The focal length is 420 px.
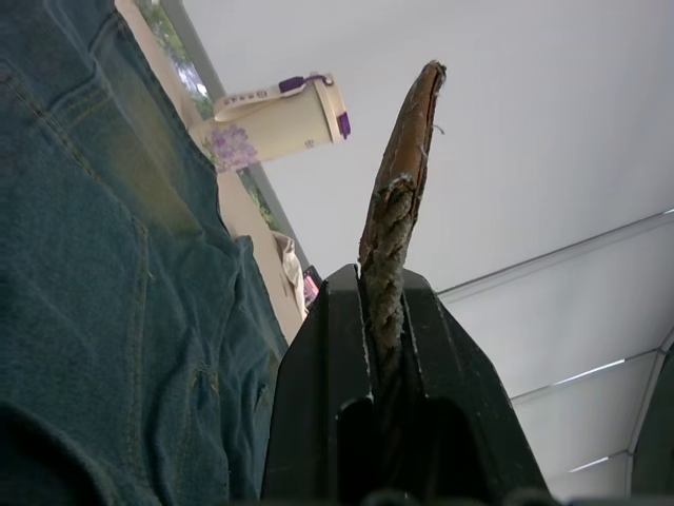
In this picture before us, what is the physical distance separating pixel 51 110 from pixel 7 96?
0.089 ft

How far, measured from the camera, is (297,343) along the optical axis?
0.220 feet

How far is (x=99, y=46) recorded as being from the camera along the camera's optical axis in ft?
0.969

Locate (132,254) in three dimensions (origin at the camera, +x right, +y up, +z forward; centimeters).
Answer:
(-12.1, -0.1, 24.2)

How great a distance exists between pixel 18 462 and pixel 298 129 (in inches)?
16.69

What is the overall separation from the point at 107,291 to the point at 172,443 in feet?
0.277

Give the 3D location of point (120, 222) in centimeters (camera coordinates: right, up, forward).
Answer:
(-12.7, 1.7, 24.1)

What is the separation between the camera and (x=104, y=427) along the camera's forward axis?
0.171 m

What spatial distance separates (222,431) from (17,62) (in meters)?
0.236

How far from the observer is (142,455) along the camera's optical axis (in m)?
0.188

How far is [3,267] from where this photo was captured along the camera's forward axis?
0.147m

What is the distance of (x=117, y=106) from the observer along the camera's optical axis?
0.286m

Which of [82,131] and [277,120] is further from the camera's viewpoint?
[277,120]

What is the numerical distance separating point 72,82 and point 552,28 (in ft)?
3.070

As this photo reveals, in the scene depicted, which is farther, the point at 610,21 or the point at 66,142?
the point at 610,21

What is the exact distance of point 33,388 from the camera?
14.2 centimetres

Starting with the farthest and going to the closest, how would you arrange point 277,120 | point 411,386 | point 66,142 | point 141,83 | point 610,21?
point 610,21
point 277,120
point 141,83
point 66,142
point 411,386

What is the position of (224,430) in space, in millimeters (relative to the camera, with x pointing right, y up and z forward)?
(-75, -119, 275)

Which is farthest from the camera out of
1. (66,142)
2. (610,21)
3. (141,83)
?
(610,21)

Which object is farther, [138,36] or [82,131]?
[138,36]

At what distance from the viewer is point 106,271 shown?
21.2cm

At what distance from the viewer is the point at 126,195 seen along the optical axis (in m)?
0.259

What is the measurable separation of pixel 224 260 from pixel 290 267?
473 mm
